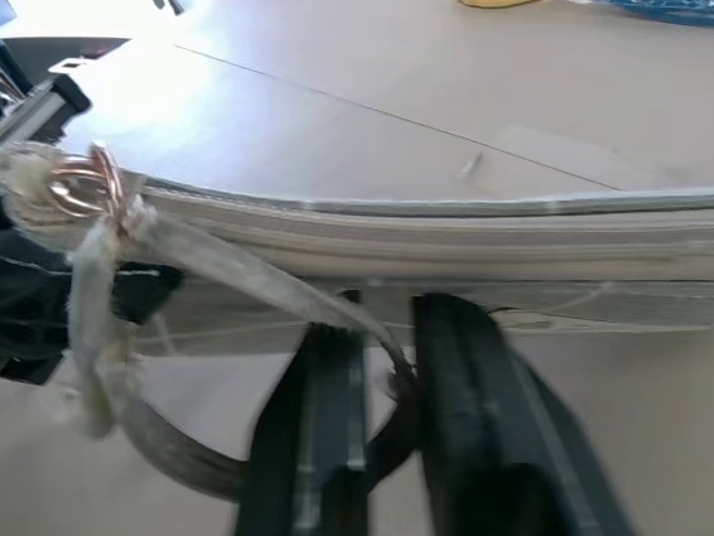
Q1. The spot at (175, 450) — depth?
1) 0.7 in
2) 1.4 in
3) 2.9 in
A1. 3

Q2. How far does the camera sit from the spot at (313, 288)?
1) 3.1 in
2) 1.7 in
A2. 1

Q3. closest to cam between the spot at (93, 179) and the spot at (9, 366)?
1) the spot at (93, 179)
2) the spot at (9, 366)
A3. 1

